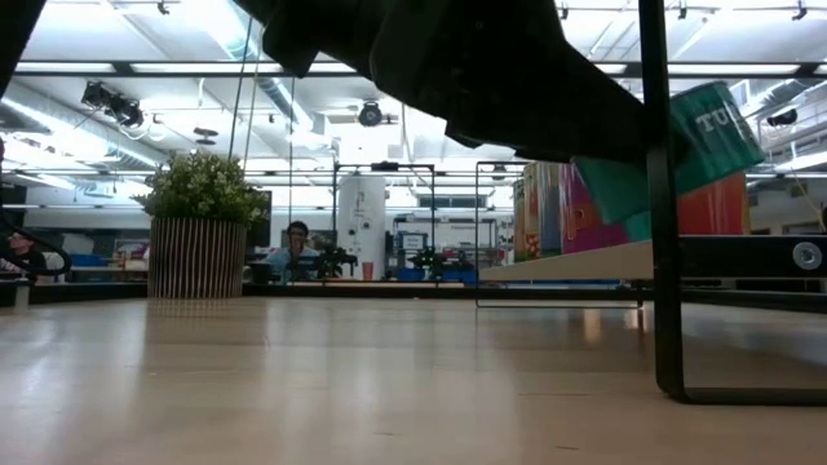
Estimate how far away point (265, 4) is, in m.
0.253
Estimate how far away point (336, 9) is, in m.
0.212
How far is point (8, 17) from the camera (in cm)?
35.2
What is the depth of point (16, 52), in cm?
36.7
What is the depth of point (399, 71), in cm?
12.8
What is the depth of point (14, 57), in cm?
36.8
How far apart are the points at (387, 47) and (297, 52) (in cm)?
14.5
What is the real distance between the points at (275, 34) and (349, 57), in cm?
4.5
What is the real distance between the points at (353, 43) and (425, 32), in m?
0.105
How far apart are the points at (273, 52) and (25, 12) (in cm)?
29.2
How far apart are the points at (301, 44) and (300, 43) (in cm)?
0.1
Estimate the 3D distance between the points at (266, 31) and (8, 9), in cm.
28.8
